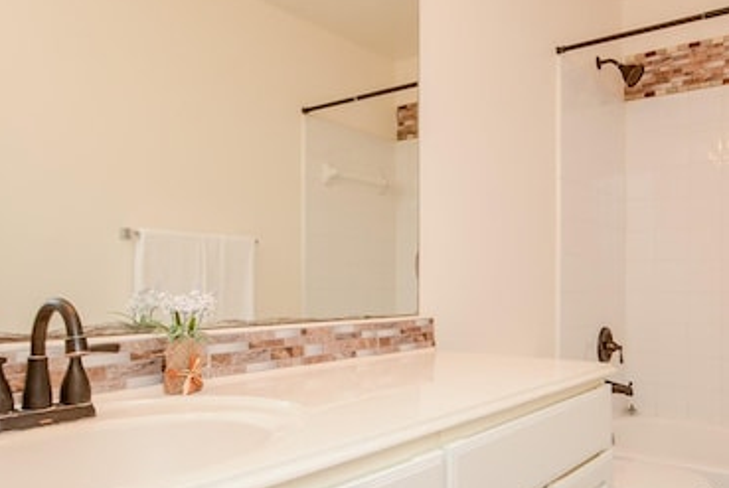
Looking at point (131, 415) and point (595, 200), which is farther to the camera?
point (595, 200)

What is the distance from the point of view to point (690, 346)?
261cm

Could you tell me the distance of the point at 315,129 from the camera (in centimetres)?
150

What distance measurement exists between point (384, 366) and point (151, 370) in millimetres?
499

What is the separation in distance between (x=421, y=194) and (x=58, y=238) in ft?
3.05

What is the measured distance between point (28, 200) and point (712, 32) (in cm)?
283

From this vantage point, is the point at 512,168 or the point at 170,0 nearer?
the point at 170,0

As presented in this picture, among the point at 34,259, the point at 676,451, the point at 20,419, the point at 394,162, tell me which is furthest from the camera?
the point at 676,451

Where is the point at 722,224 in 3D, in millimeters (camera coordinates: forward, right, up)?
(2563, 1648, 95)

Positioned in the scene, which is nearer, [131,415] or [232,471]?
[232,471]

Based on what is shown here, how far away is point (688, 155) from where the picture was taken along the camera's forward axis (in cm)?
269

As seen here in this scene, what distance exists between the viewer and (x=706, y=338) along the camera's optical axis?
257 centimetres

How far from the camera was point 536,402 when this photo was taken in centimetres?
110

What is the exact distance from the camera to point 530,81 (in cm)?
219

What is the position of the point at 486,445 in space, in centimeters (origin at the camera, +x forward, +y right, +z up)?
(94, 20, -33)

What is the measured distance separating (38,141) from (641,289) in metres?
2.58

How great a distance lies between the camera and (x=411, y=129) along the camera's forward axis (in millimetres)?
1704

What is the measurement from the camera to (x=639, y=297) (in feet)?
9.16

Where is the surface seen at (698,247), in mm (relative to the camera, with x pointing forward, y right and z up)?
(2626, 1571, -16)

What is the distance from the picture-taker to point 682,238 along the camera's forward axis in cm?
268

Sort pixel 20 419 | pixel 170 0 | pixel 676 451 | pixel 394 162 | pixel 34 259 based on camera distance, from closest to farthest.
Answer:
pixel 20 419, pixel 34 259, pixel 170 0, pixel 394 162, pixel 676 451

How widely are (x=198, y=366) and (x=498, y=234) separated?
1.20 metres

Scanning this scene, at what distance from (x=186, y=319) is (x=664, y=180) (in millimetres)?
2439
